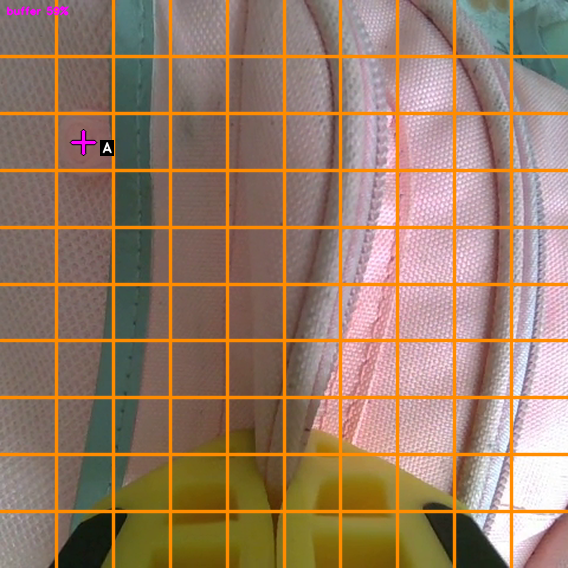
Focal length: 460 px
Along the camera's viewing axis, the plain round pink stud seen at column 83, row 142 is 9.5 centimetres out.
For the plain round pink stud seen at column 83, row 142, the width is 1.1 centimetres.
